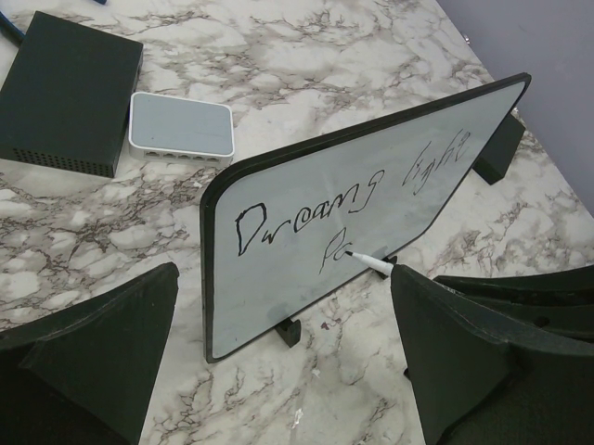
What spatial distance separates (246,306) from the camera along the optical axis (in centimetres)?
25.6

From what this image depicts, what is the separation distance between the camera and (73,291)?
0.976ft

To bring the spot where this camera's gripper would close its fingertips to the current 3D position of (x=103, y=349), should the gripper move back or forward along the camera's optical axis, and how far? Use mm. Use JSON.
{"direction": "back", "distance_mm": 57}

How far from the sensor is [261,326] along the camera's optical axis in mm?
309

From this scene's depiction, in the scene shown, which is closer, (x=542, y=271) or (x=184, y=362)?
(x=184, y=362)

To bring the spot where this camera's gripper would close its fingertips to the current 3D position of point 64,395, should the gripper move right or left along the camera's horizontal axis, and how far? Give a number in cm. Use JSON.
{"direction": "left", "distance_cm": 4.4}

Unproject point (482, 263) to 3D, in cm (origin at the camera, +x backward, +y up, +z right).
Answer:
(-49.6, -5.1, 25.0)

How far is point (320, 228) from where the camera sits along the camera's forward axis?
0.786 feet

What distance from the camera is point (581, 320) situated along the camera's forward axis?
0.21 m

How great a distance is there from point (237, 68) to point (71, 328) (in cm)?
44.4

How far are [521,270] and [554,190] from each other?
22.0 centimetres

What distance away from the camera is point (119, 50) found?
0.38 meters

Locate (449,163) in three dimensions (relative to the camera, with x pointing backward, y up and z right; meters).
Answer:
(-0.315, 0.055, 0.130)

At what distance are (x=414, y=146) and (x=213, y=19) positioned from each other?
38.0 centimetres

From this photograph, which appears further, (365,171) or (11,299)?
(11,299)

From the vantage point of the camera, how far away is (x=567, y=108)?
26.10 inches

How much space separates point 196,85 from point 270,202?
31.2 cm

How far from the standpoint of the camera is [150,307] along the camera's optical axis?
4.79 inches

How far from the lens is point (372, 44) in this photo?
0.60m

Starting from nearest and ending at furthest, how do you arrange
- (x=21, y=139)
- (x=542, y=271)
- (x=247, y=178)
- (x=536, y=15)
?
1. (x=247, y=178)
2. (x=21, y=139)
3. (x=542, y=271)
4. (x=536, y=15)

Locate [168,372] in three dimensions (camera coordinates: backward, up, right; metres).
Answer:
(-0.301, -0.121, -0.110)

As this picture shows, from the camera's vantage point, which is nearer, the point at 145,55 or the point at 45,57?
the point at 45,57

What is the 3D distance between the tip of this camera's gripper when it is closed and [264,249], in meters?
0.07

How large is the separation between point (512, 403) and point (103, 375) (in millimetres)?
94

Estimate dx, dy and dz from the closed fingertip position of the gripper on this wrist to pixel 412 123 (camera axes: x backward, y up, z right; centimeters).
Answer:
(-6.6, 8.0, 7.4)

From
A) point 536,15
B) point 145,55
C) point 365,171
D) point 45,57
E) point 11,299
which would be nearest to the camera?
point 365,171

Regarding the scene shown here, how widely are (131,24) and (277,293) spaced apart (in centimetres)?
37.4
